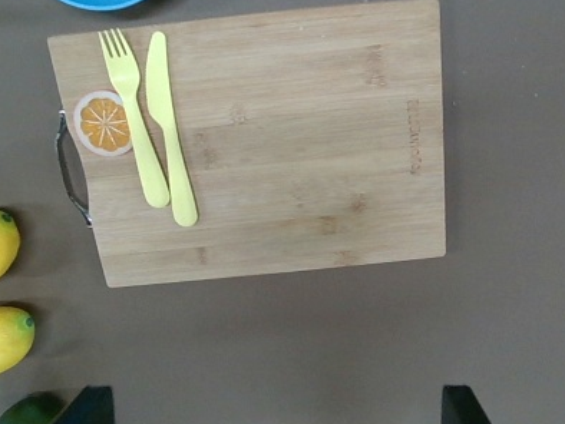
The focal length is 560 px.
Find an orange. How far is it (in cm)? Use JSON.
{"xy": [101, 123], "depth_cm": 47.8}
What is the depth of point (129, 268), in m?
0.527
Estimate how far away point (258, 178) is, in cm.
50.0
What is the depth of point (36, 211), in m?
0.520
